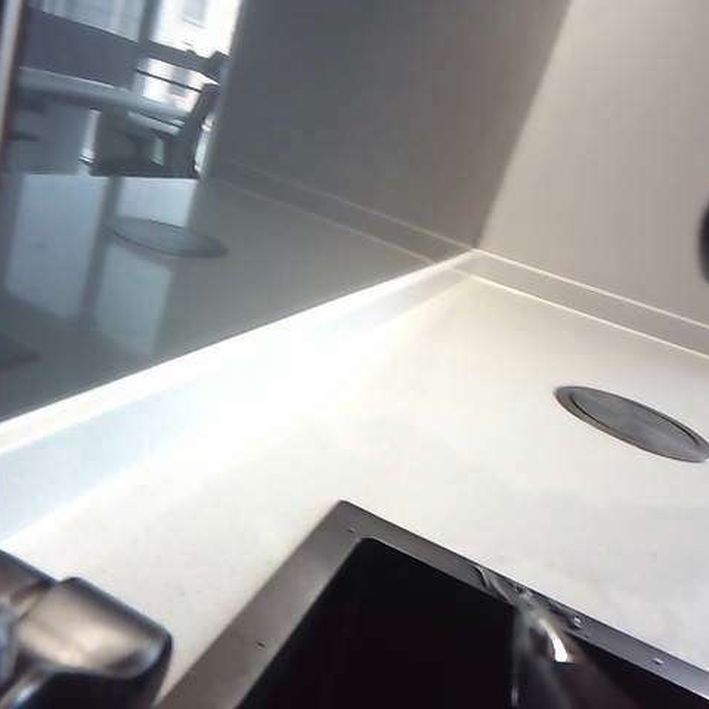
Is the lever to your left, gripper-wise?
yes

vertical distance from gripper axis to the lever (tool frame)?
4.6 centimeters down

